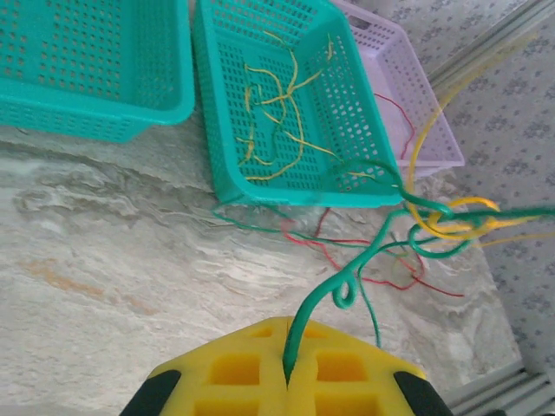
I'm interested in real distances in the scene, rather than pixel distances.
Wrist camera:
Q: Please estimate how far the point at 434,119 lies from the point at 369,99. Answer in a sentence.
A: The straight-line distance between the point at 434,119 and the point at 369,99 is 24.8cm.
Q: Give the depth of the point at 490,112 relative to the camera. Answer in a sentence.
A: The point at 490,112 sits 80.9cm from the camera.
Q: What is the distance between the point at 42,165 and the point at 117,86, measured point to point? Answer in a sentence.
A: The actual distance between the point at 42,165 and the point at 117,86 is close to 13.0cm.
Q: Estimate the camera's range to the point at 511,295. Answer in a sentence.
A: Relative to the camera, the point at 511,295 sits at a depth of 74.8cm.
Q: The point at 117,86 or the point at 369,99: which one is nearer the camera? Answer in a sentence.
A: For the point at 117,86 versus the point at 369,99, closer to the camera is the point at 117,86.
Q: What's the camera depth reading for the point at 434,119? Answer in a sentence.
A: The point at 434,119 has a depth from the camera of 67.1cm.
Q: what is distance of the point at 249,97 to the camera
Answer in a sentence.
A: The distance from the camera to the point at 249,97 is 50.1cm.
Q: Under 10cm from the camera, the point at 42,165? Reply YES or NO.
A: NO
